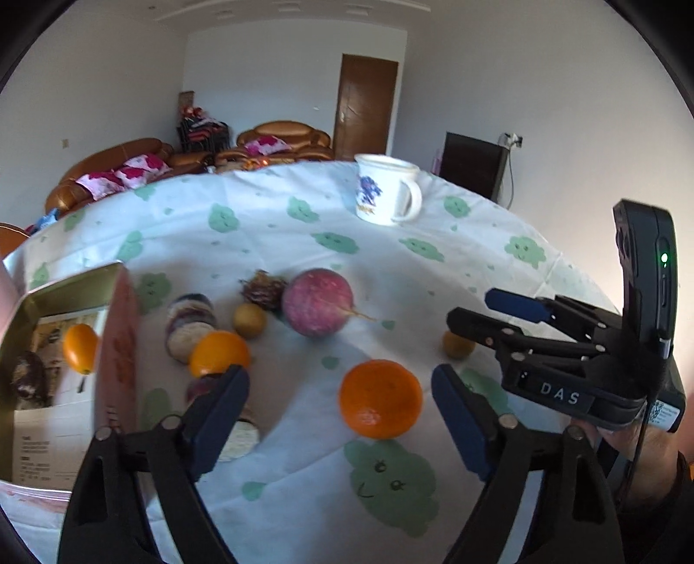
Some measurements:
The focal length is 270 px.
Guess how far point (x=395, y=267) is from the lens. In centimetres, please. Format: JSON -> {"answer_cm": 29.1}
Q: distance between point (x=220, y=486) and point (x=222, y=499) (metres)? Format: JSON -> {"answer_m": 0.008}
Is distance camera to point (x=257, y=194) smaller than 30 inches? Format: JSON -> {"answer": true}
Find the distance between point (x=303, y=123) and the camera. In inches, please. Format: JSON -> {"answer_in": 127.1}
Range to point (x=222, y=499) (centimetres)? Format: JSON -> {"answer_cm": 9.8}
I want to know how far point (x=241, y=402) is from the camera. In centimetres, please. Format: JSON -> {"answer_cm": 9.8}
